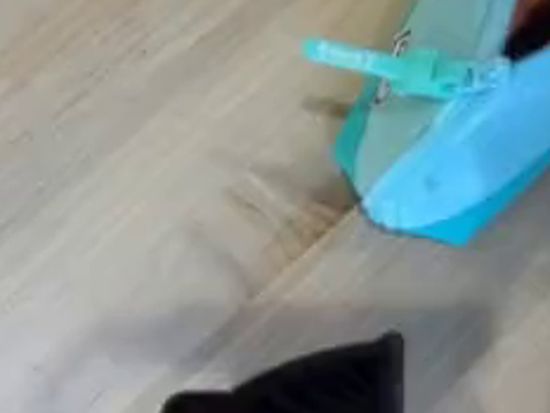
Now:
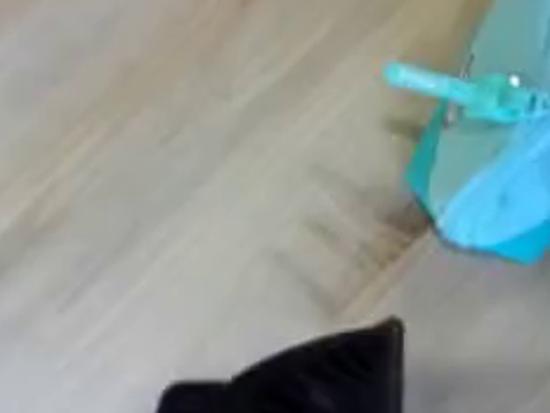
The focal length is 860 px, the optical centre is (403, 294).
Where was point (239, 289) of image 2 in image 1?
[152, 262]
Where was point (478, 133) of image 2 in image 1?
[409, 109]
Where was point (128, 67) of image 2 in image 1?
[35, 16]
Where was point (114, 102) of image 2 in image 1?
[19, 54]
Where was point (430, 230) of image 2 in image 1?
[357, 209]
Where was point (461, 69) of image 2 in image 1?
[393, 45]
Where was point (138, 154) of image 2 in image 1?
[44, 112]
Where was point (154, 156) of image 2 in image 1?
[62, 116]
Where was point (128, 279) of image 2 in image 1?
[30, 247]
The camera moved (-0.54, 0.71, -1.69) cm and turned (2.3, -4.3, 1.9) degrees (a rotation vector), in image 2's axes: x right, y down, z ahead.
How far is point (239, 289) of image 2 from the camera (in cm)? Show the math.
In image 1: (152, 262)
Lens distortion: small
Without the rotation = (152, 262) rotated by (-2.3, 4.3, -1.9) degrees = (220, 304)
Shift in x = 220 - 239 = -19 px
Pixels from centre = 220 - 403 = -183 px
Depth = (focal length * move right - pixels from centre * move ahead) / shift = (860 * (-0.54) - (-183) * (-1.69)) / (-19) = (-464.4 - 309.27) / (-19) = -773.67 / (-19) = 40.7 cm
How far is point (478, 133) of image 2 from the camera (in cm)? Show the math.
In image 1: (409, 109)
Lens distortion: small
Without the rotation = (409, 109) rotated by (-2.3, 4.3, -1.9) degrees = (468, 143)
Shift in x = 468 - 478 = -10 px
Pixels from centre = 468 - 403 = 65 px
Depth = (focal length * move right - pixels from centre * move ahead) / shift = (860 * (-0.54) - 65 * (-1.69)) / (-10) = (-464.4 - (-109.85)) / (-10) = -354.55 / (-10) = 35.5 cm
